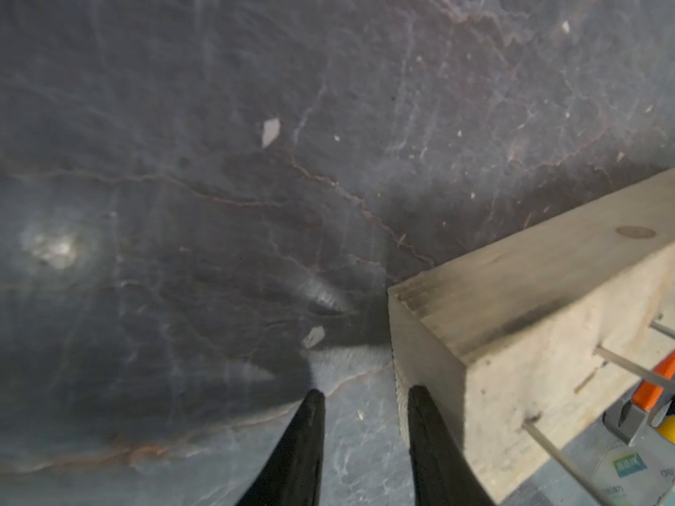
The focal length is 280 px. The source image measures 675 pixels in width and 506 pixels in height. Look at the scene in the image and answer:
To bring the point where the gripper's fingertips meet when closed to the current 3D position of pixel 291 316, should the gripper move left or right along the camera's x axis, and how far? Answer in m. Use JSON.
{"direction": "left", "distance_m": 0.023}

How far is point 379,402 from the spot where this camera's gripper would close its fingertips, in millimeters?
26

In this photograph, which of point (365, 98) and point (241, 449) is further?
point (241, 449)

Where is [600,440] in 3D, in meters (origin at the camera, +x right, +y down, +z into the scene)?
(0.283, 0.189, 0.282)

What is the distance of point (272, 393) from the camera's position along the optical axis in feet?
0.31

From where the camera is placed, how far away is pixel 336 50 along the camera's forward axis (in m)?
0.07

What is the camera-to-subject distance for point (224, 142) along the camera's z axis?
0.217 feet

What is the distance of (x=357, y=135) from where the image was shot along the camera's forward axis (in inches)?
3.00

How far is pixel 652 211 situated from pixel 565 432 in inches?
3.93

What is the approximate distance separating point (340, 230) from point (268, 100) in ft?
0.12

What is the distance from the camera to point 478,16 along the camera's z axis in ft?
0.25

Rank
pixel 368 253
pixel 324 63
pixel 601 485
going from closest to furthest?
pixel 324 63, pixel 368 253, pixel 601 485

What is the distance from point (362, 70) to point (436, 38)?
0.02 meters

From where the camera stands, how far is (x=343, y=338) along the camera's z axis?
0.10 meters

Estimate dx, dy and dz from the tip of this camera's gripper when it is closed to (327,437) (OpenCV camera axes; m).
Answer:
(-0.013, 0.019, 0.017)

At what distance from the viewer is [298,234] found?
0.08 metres

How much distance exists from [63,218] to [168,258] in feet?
0.06

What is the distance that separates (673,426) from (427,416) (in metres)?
0.57

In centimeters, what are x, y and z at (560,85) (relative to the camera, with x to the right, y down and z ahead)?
(8.3, -5.8, 9.6)

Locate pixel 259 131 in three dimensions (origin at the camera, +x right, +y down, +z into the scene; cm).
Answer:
(-1.8, -2.7, 6.8)

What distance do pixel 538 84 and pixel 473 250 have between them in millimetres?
60

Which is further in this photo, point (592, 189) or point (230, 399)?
point (592, 189)

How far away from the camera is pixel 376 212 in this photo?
0.09 meters

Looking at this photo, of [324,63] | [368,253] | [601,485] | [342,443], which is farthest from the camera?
[601,485]

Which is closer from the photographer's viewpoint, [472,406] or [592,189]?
[472,406]

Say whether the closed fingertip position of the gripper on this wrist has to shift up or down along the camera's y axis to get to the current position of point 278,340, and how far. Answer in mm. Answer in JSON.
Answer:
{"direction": "up", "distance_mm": 23}

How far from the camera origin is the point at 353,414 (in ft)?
0.37
